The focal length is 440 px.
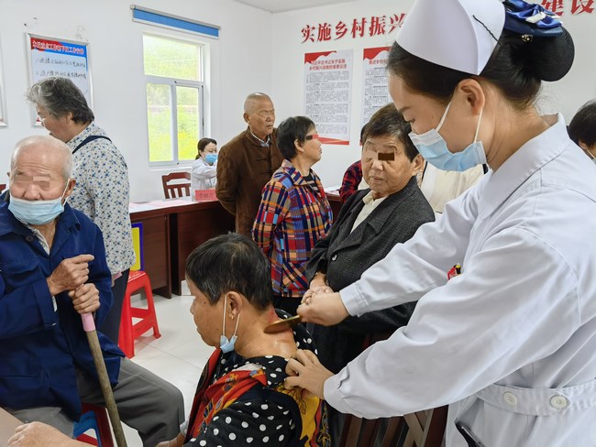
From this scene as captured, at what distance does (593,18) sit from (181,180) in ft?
15.6

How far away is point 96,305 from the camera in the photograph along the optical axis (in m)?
1.50

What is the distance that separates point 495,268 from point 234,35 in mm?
6066

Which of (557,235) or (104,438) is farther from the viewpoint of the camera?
(104,438)

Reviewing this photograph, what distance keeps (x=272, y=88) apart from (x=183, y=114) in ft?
5.13

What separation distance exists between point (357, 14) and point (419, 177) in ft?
13.3

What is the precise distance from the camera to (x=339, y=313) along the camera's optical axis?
3.69 ft

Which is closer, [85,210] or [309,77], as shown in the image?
[85,210]

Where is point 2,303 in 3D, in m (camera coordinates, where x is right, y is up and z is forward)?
(-0.86, -0.23, 1.28)

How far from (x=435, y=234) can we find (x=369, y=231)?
40cm

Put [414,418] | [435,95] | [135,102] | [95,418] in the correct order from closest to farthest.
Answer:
[435,95]
[414,418]
[95,418]
[135,102]

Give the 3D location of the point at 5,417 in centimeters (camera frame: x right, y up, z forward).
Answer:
(-75, -50, 112)

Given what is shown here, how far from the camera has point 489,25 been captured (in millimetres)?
744

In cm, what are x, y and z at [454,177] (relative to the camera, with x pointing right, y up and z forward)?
(82, 24, 230)

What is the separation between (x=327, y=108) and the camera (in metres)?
6.14

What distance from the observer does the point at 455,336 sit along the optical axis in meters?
0.70

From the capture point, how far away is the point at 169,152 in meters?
5.67

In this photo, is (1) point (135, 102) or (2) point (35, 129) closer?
(2) point (35, 129)

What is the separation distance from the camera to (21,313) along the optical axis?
1.30 meters

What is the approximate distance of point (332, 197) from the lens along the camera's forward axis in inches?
158

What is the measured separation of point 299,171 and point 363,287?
126 centimetres

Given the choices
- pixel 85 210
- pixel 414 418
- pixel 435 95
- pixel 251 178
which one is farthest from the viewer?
pixel 251 178

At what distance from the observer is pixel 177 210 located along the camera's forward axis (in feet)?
12.2
